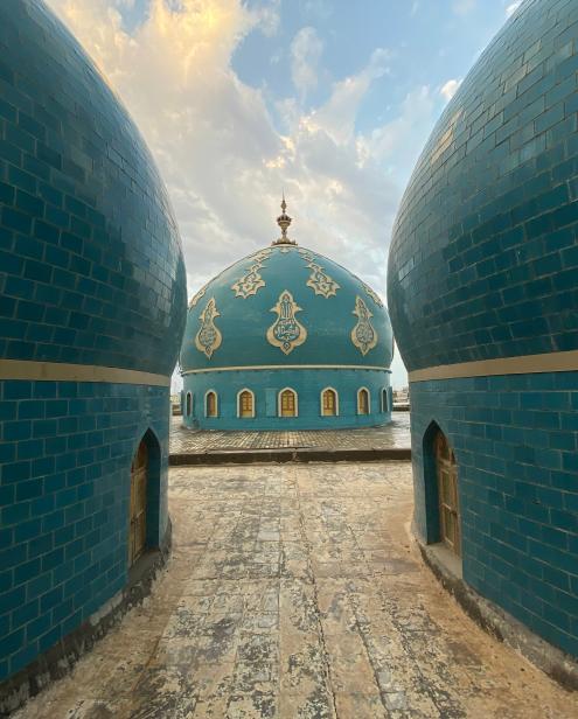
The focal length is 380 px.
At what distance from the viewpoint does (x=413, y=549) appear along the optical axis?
24.7 feet

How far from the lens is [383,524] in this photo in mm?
8781

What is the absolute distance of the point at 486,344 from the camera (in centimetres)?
512

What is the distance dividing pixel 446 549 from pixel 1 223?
26.0 ft

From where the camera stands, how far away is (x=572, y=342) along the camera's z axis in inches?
158

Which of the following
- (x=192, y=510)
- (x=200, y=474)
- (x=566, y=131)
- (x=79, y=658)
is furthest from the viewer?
(x=200, y=474)

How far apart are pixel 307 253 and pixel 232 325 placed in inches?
297

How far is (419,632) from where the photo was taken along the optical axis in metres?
5.11

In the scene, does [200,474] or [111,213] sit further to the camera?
[200,474]

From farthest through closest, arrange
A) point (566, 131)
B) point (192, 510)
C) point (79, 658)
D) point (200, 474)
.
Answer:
point (200, 474) → point (192, 510) → point (79, 658) → point (566, 131)

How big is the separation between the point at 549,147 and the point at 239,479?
11.8 metres

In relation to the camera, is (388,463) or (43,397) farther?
(388,463)

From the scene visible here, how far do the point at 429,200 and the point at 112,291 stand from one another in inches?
198

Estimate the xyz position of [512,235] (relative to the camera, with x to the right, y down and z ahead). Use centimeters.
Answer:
(260, -145, 444)

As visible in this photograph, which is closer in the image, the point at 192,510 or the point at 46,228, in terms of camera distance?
the point at 46,228

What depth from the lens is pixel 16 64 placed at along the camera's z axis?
395 centimetres

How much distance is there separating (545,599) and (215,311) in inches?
870

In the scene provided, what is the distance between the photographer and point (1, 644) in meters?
3.78

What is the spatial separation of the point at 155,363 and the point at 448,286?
16.6ft

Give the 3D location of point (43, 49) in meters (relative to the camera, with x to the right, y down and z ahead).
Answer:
(-2.81, -3.55, 4.36)

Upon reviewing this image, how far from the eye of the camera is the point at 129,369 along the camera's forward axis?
5.92 meters

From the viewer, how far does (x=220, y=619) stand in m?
5.46

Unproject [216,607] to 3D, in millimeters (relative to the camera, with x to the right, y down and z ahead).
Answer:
(-1093, 3745, 5750)
